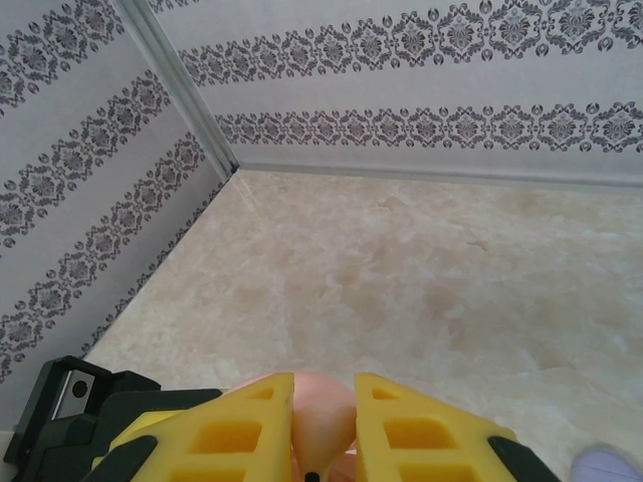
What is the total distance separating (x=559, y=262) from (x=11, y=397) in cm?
79.0

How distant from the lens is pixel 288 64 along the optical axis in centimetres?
62.3

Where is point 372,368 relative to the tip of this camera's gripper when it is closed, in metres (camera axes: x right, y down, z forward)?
(0.057, 0.105, 0.358)

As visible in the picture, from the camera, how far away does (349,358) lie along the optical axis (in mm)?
467

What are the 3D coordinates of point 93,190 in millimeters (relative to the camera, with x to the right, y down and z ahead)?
(-381, -92, 656)

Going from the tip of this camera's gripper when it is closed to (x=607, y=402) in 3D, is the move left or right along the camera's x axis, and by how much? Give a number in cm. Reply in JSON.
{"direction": "right", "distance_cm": 26.0}

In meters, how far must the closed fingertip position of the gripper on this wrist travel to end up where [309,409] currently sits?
0.005

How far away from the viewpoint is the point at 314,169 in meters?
0.76

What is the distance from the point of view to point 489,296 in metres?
0.46

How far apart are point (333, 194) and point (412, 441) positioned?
2.029ft

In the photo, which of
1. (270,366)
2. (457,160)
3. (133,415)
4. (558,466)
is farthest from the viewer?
(457,160)

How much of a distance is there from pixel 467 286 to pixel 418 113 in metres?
0.27

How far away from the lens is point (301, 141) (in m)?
0.74

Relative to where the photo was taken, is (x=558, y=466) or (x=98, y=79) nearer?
(x=558, y=466)

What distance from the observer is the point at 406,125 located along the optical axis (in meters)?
0.61

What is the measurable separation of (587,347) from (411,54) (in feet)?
1.34

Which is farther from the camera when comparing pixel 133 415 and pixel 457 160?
pixel 457 160

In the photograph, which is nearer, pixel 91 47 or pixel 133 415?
pixel 133 415

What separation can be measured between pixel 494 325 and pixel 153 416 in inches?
15.92

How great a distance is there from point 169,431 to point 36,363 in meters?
0.71

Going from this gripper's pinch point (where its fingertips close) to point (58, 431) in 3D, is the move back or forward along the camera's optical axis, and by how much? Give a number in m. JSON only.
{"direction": "forward", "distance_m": 0.026}

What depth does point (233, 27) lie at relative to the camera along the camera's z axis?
2.017 feet

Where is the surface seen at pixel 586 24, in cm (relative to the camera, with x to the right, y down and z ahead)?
(28.0, -23.4, 41.4)

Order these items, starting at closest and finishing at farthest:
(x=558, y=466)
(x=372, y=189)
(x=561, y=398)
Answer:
(x=558, y=466), (x=561, y=398), (x=372, y=189)

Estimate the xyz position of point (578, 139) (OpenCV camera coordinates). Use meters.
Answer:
(0.332, -0.137, 0.506)

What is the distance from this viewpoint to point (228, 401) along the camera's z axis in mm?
76

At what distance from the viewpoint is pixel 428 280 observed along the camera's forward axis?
1.654 feet
